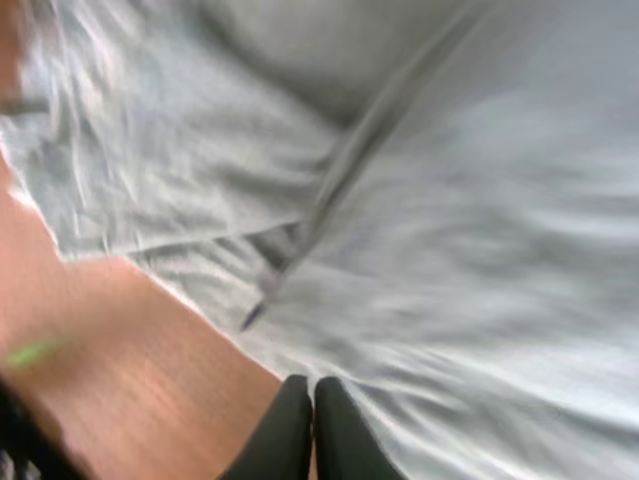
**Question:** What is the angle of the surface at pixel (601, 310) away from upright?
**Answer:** Approximately 86°

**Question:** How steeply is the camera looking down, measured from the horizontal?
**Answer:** Approximately 58°

